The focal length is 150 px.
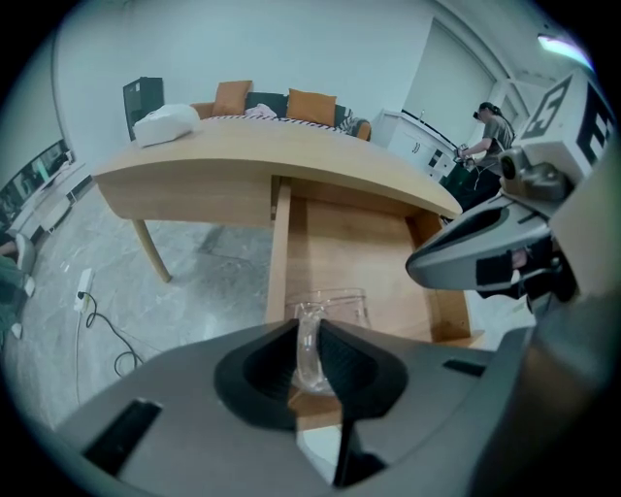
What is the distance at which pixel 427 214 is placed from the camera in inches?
11.81

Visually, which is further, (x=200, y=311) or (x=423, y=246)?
(x=200, y=311)

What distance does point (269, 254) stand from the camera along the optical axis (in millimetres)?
610

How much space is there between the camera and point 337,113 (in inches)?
51.62

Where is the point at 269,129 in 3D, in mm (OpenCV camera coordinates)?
(-96, -289, 291)

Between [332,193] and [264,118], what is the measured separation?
1.357 m

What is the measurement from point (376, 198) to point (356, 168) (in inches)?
4.82

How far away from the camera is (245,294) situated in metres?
0.485

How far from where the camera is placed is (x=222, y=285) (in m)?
0.482

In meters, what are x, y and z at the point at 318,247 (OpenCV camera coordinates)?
(0.016, -0.003, 0.239)

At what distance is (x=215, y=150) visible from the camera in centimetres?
15.1

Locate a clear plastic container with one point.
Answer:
[335,307]

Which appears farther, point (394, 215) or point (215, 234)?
point (215, 234)

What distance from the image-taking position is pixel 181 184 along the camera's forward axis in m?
0.174

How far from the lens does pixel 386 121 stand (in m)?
1.261

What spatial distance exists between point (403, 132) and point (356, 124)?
22.42 inches

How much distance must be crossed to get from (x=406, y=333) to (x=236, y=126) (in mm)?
575

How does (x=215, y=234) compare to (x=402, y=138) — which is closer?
(x=215, y=234)
